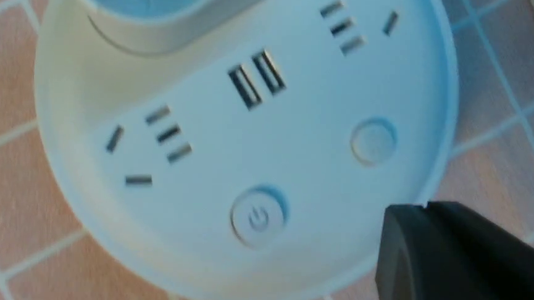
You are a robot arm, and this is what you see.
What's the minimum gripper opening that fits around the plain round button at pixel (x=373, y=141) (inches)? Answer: 0.6 inches
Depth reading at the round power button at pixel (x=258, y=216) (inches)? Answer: 6.4 inches
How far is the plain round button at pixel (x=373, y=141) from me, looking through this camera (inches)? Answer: 6.7 inches
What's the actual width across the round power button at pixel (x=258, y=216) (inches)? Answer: 0.6 inches
